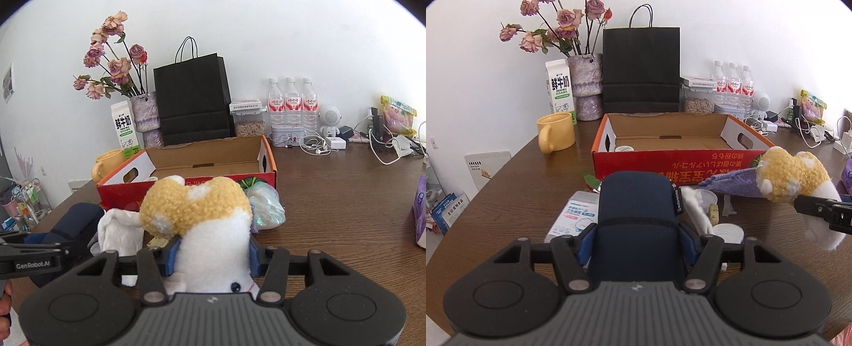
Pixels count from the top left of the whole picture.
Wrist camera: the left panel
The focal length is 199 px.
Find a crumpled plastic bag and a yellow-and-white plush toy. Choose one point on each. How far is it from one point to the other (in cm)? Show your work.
Crumpled plastic bag: pixel (266, 208), depth ~ 24.2 cm
Yellow-and-white plush toy: pixel (194, 208), depth ~ 13.5 cm
Gap in the image plane ~ 8.0 cm
Depth gap = 24.2 - 13.5 = 10.7 cm
Total distance = sqrt(gap in the image plane**2 + depth gap**2) = sqrt(8.0**2 + 10.7**2) = 13.4 cm
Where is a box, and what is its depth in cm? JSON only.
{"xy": [186, 170], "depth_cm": 51.4}
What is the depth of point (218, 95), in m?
0.58
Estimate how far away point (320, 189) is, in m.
0.34
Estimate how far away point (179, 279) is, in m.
0.10
